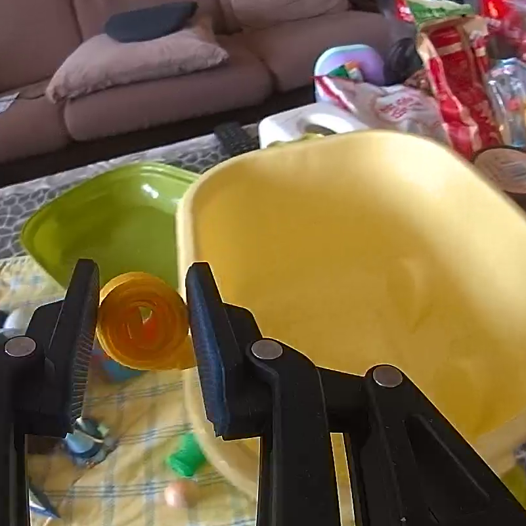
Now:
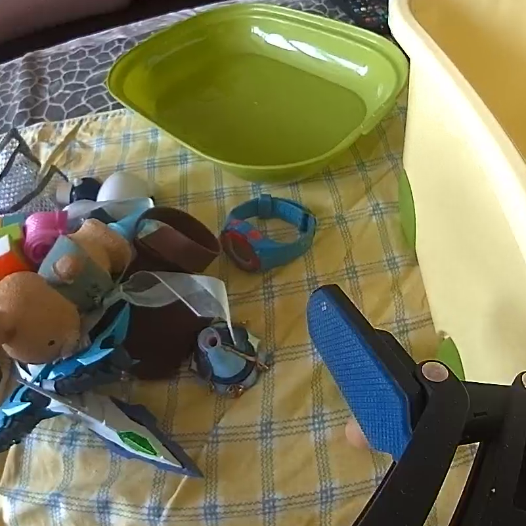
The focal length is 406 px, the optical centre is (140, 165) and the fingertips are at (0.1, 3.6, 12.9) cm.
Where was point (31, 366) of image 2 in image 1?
out of view
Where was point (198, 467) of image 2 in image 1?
[58, 512]
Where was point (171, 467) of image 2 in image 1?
[41, 511]
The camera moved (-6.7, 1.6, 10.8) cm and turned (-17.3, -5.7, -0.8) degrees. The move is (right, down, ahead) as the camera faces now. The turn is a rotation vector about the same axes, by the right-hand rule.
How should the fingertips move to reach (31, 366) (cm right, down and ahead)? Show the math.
In image 1: out of view, so can't triangulate
Depth by eye ≈ 20.1 cm
Right of the camera ≈ -6.1 cm
Down from the camera ≈ 11.2 cm
Offset = (right, down, depth) - fingertips = (-6.1, 11.2, 20.1) - (0.1, 3.6, 12.9) = (-6.2, 7.6, 7.2) cm
Between the fingers? no
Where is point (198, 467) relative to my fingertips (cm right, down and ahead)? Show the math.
In image 1: (58, 512)
Lens distortion: too large to triangulate
Depth by eye ≈ 16.9 cm
Right of the camera ≈ 3.0 cm
Down from the camera ≈ 15.9 cm
Offset = (right, down, depth) - fingertips = (3.0, 15.9, 16.9) - (0.1, 3.6, 12.9) = (2.9, 12.3, 4.0) cm
Between the fingers? no
